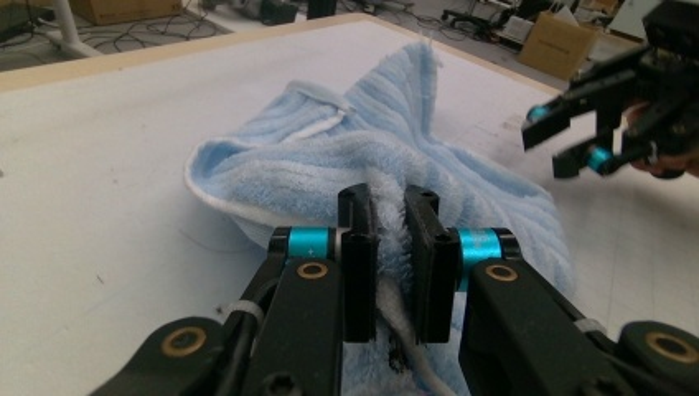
From the viewpoint of this shot, is the spot at pixel 253,86 under 200 mm away? Return a boolean.
Answer:
False
From the viewpoint of this shot, is the spot at pixel 208,314 under 300 mm away? Return a boolean.
Answer:
True
From the viewpoint of this shot, is the spot at pixel 178,155 under 360 mm away? Return a boolean.
Answer:
True
From the viewpoint of this shot, is the spot at pixel 30,307 under 270 mm away? Return a boolean.
Answer:
True
